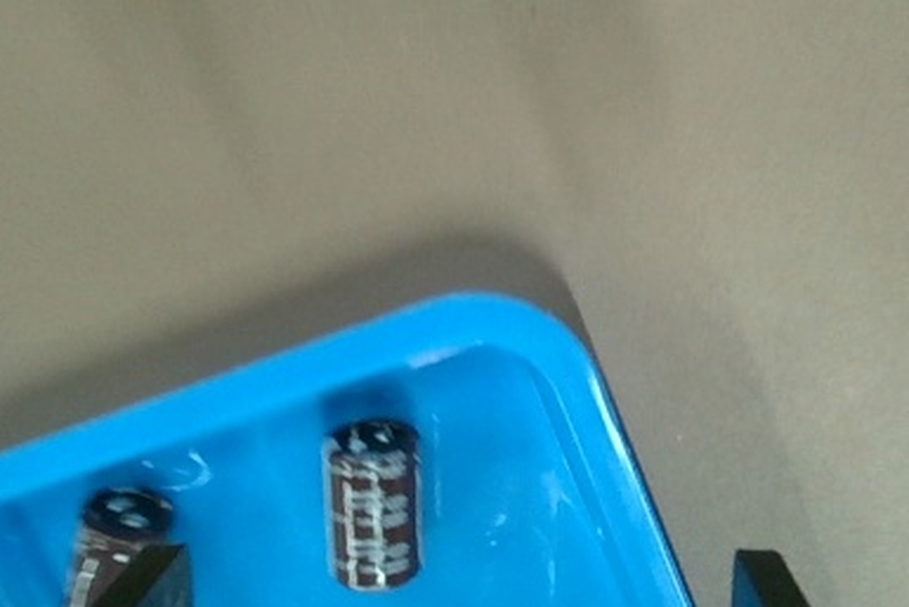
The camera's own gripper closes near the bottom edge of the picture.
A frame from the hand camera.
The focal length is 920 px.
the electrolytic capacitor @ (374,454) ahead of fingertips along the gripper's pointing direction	10.7 centimeters
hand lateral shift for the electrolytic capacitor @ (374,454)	3.3 centimeters to the left
